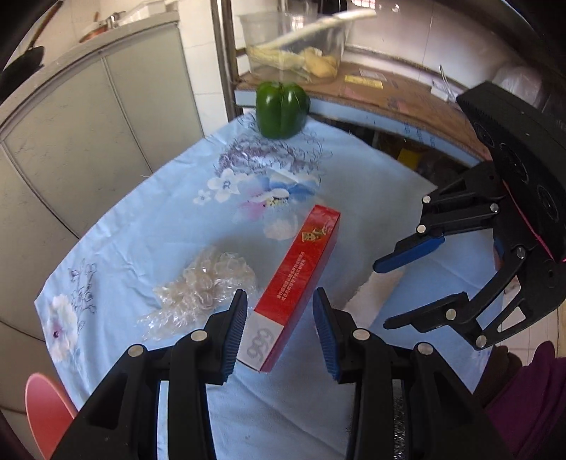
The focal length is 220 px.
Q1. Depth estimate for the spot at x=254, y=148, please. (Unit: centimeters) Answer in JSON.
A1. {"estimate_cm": 27.9}

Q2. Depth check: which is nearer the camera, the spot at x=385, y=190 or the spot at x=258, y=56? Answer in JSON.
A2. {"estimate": "spot at x=385, y=190"}

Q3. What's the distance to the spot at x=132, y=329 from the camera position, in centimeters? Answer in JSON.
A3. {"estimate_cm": 15.8}

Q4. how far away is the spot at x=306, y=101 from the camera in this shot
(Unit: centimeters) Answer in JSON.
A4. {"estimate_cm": 25.4}

